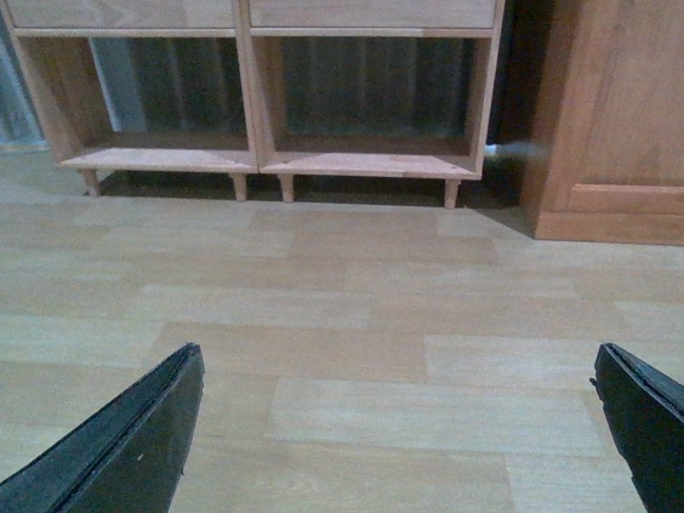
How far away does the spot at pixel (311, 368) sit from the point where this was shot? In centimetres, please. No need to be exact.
82 cm
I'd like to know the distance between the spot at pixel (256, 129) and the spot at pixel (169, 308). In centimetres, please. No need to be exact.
56 cm
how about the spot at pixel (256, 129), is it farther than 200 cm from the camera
nope
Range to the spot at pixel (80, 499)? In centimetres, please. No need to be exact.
7 cm
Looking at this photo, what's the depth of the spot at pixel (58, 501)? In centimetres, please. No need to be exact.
6 cm
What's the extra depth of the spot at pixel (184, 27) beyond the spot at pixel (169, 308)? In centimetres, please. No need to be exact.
17 cm
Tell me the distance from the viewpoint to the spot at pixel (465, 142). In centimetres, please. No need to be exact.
147 cm
